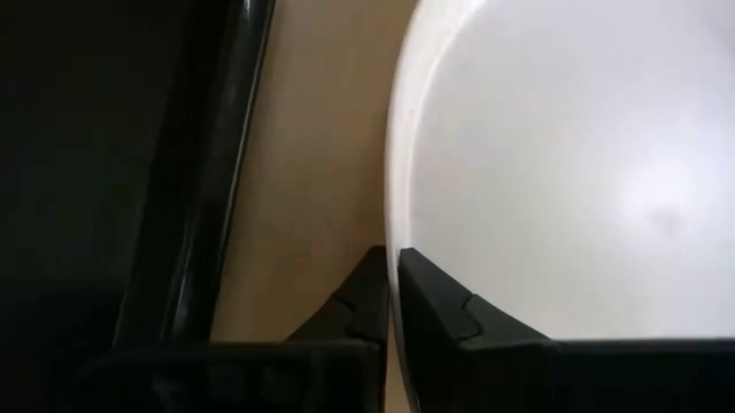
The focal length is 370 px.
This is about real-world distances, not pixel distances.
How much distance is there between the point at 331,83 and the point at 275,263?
0.06m

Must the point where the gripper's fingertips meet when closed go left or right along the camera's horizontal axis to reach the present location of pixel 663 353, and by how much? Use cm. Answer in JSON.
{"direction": "right", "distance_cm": 1.8}

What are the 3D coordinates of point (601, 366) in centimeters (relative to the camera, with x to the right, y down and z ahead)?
(2.3, 1.6, 3.6)

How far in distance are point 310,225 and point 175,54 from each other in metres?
0.06

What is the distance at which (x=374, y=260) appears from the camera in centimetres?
9.5

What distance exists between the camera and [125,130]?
91 millimetres

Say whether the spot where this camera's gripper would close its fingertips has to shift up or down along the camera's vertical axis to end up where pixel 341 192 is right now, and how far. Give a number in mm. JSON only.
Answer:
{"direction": "up", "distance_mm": 23}

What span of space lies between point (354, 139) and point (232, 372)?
0.09 m

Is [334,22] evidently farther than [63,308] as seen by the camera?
Yes

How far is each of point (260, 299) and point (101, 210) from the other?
44 mm

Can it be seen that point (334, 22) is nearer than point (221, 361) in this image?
No

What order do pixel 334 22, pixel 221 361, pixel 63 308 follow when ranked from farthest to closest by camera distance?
pixel 334 22 → pixel 63 308 → pixel 221 361

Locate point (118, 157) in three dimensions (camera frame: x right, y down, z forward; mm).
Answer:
(-60, -12, 91)

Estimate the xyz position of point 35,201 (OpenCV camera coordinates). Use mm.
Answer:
(-76, -1, 85)

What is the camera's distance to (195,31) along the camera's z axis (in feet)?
0.32

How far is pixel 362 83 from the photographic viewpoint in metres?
0.12

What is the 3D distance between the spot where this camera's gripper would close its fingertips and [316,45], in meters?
0.07

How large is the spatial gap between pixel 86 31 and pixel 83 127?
0.02 m

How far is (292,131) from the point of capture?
0.11 meters

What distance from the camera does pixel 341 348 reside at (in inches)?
1.45

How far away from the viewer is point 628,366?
0.119ft

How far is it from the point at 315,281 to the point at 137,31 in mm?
80

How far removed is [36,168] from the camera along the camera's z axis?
8.6 centimetres

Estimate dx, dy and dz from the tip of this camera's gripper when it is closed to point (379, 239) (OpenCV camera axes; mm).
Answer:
(-6, -9, 3)

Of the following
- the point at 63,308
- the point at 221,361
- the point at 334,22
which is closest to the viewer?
the point at 221,361

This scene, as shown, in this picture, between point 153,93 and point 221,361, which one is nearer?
point 221,361

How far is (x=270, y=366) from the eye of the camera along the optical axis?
0.117 ft
